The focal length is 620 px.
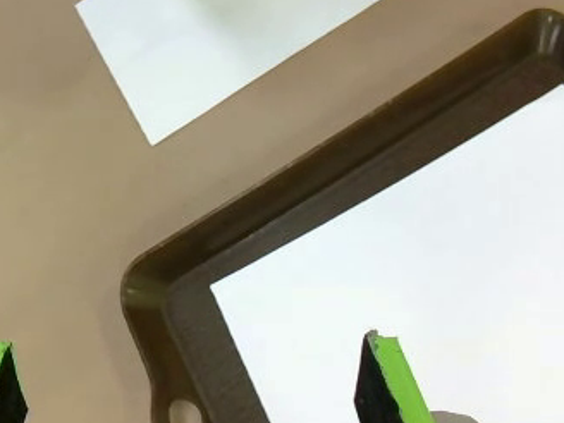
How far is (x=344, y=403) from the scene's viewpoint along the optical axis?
0.379m

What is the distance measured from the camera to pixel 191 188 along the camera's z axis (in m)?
0.472

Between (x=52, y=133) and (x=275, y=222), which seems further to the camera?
(x=52, y=133)

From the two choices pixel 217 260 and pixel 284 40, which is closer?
pixel 217 260

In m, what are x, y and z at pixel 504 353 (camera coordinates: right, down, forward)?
(0.141, 0.089, 0.368)

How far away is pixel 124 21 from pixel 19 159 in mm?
165

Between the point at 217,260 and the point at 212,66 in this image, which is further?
the point at 212,66

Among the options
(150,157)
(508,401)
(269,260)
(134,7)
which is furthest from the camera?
(134,7)

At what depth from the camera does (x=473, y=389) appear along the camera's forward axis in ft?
1.194

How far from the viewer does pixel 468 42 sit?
462 mm

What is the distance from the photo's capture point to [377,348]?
0.125 m

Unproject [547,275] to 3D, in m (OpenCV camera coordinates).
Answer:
(0.173, 0.043, 0.379)

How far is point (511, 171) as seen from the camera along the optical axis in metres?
0.410

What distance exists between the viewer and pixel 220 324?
41.8 cm

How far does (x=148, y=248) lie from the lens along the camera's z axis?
426 mm

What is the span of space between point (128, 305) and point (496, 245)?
25.1 centimetres

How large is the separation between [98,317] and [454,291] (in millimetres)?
256

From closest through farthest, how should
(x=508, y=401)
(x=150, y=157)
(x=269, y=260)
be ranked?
(x=508, y=401) < (x=269, y=260) < (x=150, y=157)

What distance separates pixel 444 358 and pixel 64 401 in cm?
27.1

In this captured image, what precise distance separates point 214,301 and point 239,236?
4.9cm

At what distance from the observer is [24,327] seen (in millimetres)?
460

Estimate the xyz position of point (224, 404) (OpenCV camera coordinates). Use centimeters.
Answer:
(-3.5, 12.8, 39.6)

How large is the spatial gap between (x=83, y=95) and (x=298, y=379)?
0.320 m
